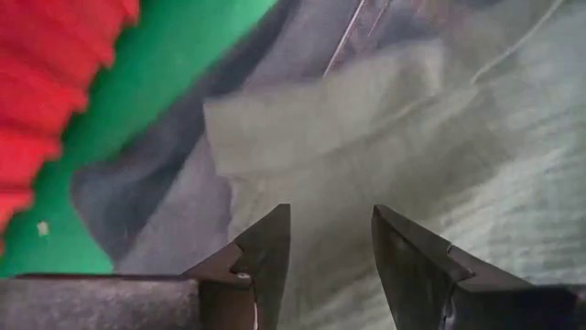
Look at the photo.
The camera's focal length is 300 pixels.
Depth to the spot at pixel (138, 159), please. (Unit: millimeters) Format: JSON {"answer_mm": 173}
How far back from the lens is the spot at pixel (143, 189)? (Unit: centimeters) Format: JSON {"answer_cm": 16.8}
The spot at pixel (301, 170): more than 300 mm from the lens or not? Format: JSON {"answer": false}
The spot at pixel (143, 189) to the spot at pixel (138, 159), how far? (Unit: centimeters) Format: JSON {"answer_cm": 1.8}
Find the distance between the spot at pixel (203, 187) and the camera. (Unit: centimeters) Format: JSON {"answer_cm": 16.1}
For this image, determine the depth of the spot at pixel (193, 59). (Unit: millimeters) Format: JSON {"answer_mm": 194}
